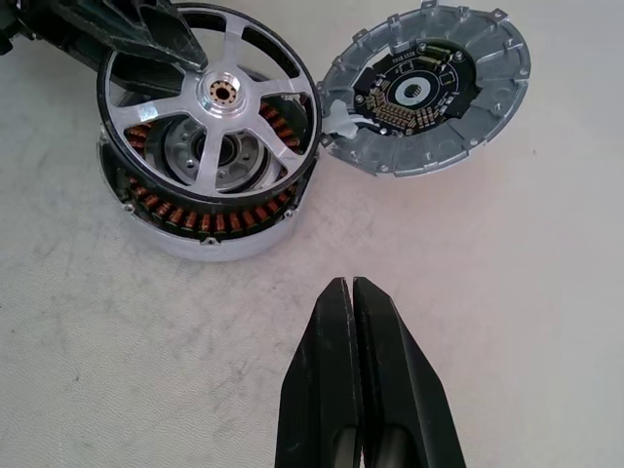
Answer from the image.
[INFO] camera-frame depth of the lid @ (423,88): 165 mm.
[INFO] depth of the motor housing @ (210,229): 153 mm.
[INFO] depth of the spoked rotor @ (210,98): 146 mm.
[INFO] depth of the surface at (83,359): 147 mm.
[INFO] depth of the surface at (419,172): 146 mm.
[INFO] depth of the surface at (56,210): 169 mm.
